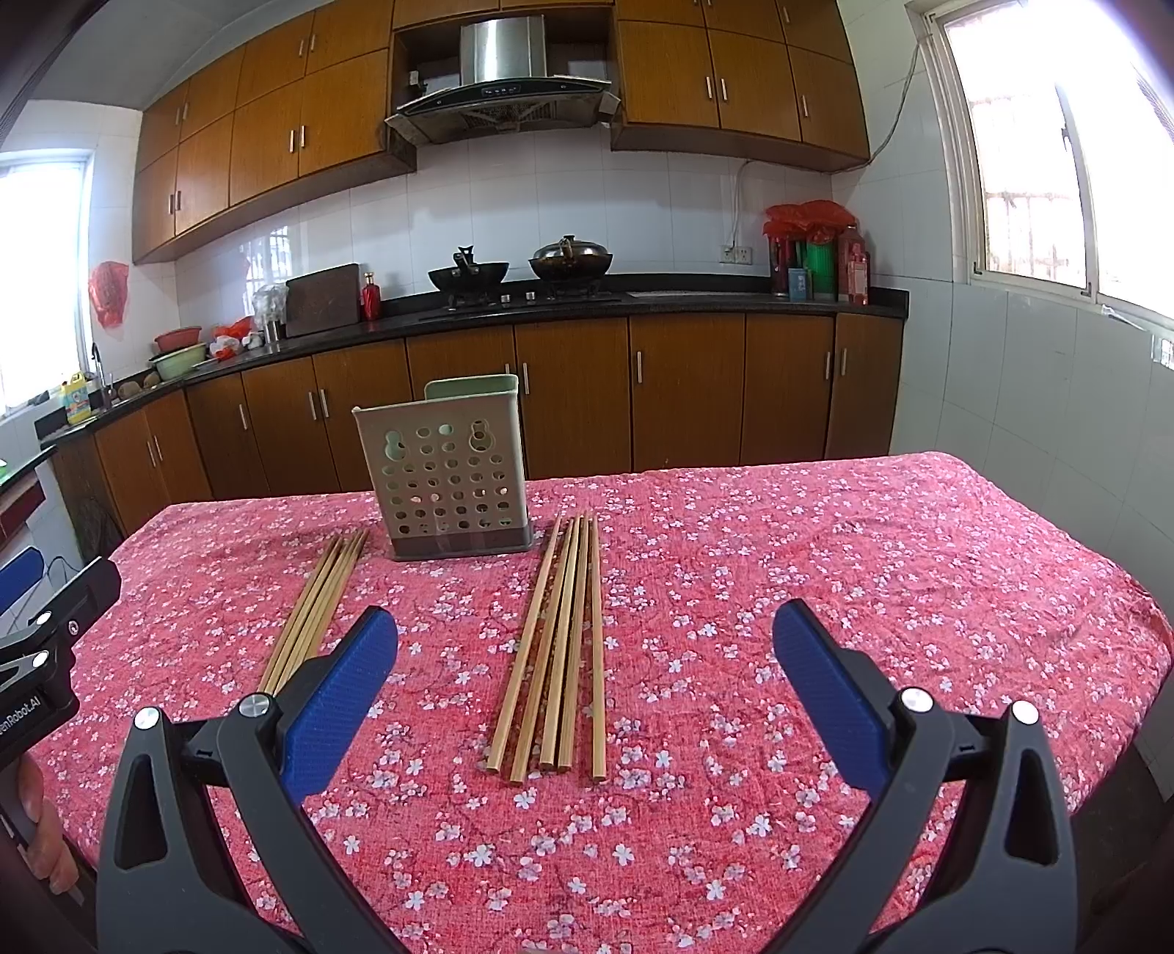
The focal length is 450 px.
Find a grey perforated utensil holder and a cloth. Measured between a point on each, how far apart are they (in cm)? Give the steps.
Grey perforated utensil holder: pixel (442, 455), depth ≈ 34.6 cm
Cloth: pixel (723, 809), depth ≈ 16.8 cm
Difference across the image ≈ 25.3 cm
Depth difference = 34.6 - 16.8 = 17.8 cm
Straight-line distance = √(difference across the image² + depth difference²) = √(25.3² + 17.8²) = 30.9 cm
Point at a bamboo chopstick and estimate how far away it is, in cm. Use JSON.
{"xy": [495, 759], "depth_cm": 20.0}
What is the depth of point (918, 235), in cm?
123.9
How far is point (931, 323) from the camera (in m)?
1.301
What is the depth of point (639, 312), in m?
1.430
